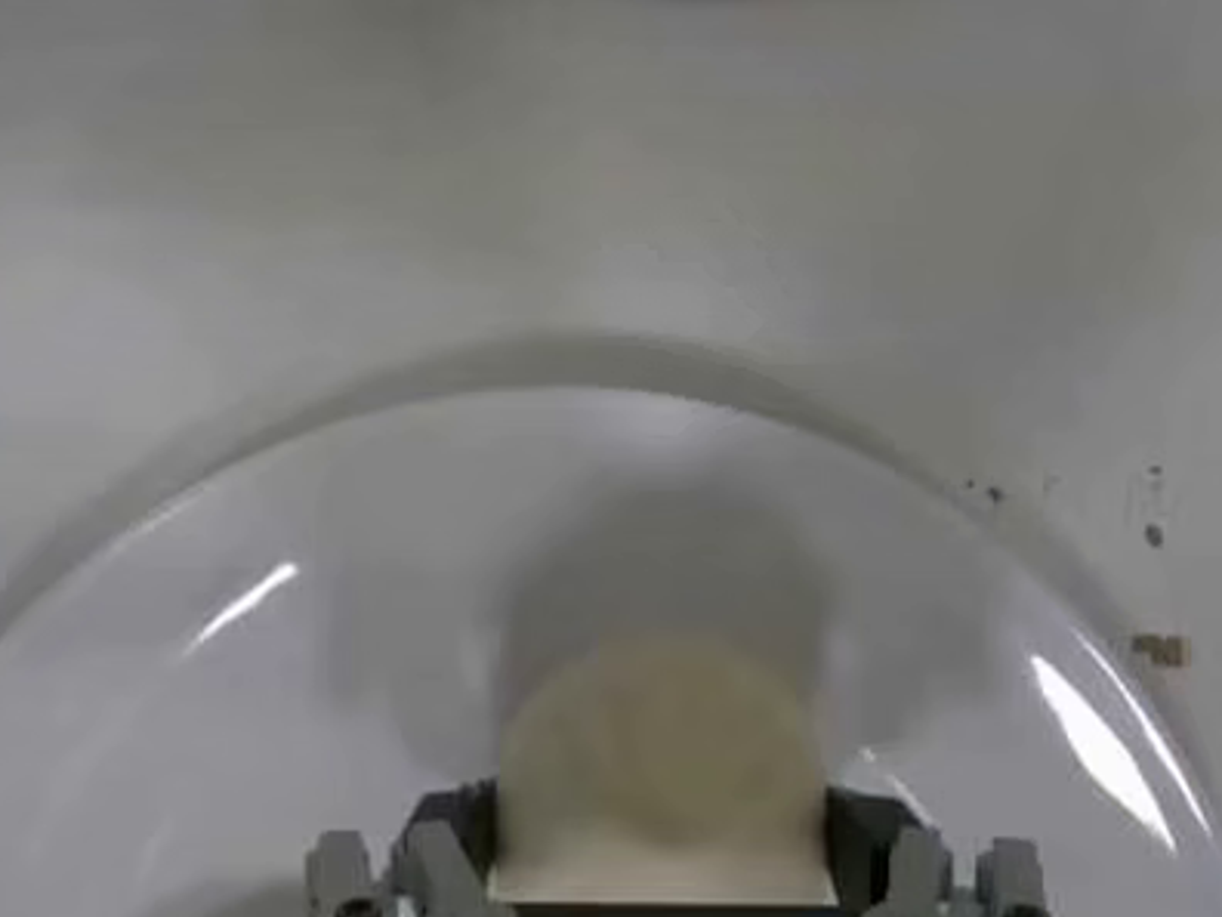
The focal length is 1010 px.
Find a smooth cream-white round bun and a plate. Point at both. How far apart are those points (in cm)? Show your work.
Smooth cream-white round bun: pixel (655, 776), depth ≈ 21.8 cm
Plate: pixel (266, 674), depth ≈ 23.1 cm
Difference across the image ≈ 9.1 cm
Depth difference = 23.1 − 21.8 = 1.3 cm
Distance = √(difference across the image² + depth difference²) = √(9.1² + 1.3²) = 9.2 cm
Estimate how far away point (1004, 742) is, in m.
0.24
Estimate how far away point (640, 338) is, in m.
0.26
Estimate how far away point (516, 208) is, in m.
0.26
